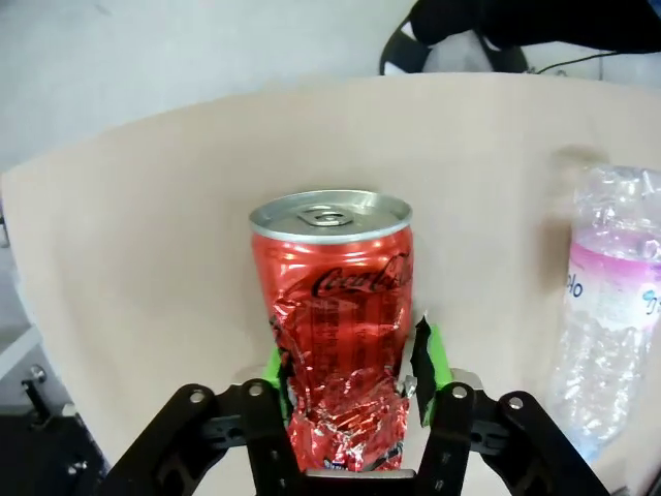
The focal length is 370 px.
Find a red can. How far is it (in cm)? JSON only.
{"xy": [334, 250], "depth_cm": 10.7}
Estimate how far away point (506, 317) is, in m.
0.161
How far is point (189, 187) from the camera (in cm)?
13.5
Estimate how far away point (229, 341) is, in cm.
15.5
